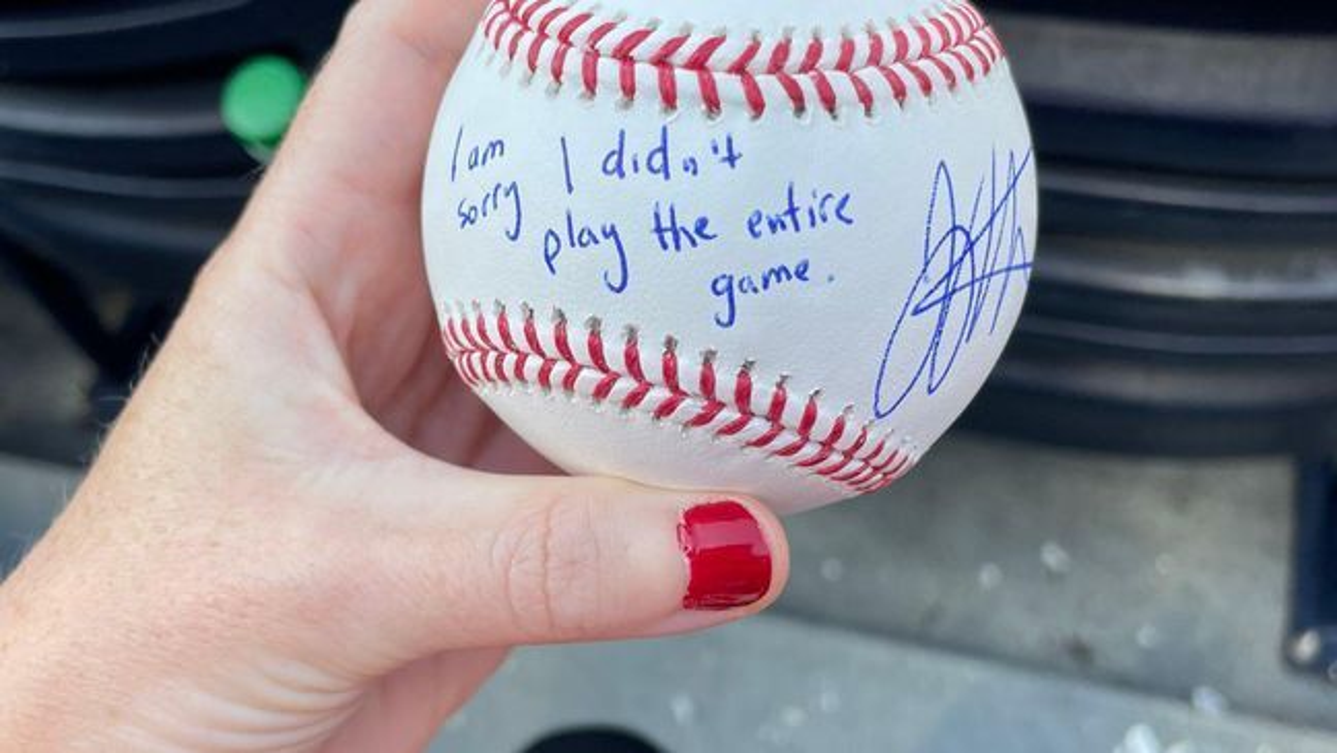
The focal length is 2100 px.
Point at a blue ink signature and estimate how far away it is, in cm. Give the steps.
Position in the image: (958, 279)
Edge pixels: (884, 417), (1016, 155)
Size in the image = sqrt((1016 - 884)**2 + (417 - 155)**2) = 293 px
True size ~ 3.5 cm
Depth = focal length * true size / size in the image = 2100 * 3.5 / 293 = 25.1 cm
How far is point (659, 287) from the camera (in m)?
0.240
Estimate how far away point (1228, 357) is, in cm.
37.1
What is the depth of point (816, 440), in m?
0.251
